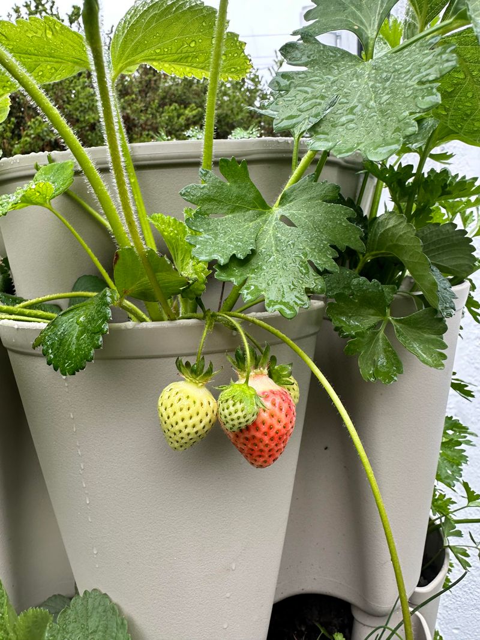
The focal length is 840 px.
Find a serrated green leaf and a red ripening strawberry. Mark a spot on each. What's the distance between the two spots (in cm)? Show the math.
Serrated green leaf: pixel (359, 94), depth ≈ 35.2 cm
Red ripening strawberry: pixel (266, 423), depth ≈ 36.7 cm
Offset in the image plane ≈ 14.5 cm
Depth offset = 36.7 - 35.2 = 1.5 cm
Distance = sqrt(offset in the image plane^2 + depth offset^2) = sqrt(14.5^2 + 1.5^2) = 14.6 cm
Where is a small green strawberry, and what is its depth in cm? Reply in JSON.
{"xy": [188, 406], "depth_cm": 36.5}
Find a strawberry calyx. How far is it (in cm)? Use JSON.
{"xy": [195, 370], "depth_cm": 37.7}
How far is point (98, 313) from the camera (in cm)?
36.3
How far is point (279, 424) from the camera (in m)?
0.371
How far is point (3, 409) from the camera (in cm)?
47.5
